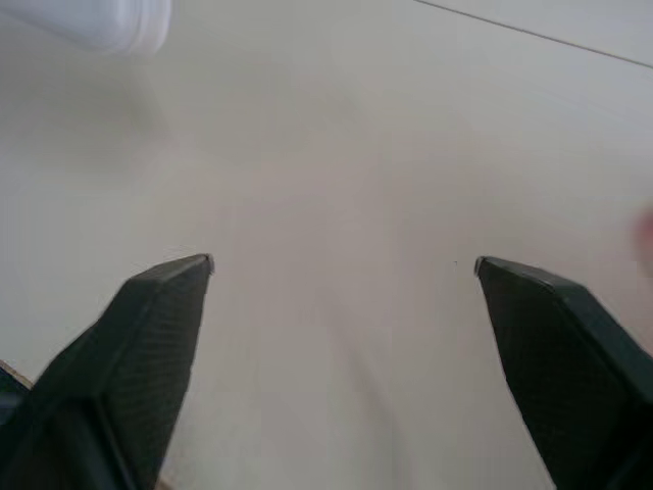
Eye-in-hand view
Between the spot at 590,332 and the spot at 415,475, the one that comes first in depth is the spot at 590,332.
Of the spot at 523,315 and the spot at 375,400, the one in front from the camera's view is the spot at 523,315.
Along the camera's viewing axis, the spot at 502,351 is 8.8 cm out.
